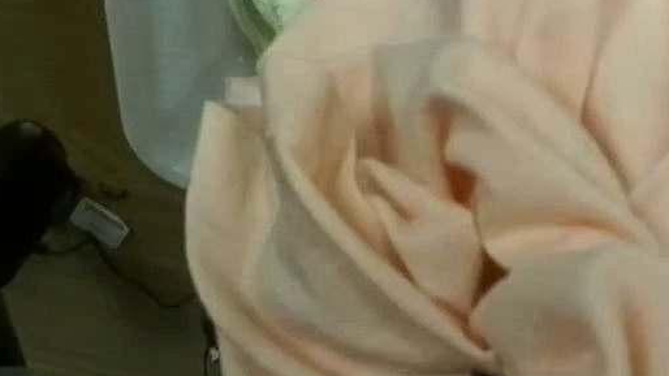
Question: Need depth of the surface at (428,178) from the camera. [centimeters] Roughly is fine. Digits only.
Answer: 15

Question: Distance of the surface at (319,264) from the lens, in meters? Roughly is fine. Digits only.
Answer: 0.15

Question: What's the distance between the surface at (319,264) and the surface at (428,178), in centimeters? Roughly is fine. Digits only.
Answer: 2

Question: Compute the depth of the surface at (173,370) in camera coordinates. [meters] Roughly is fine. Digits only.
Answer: 1.28

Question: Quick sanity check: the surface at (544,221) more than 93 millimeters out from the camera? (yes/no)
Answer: Yes.

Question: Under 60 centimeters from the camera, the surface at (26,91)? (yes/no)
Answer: No.

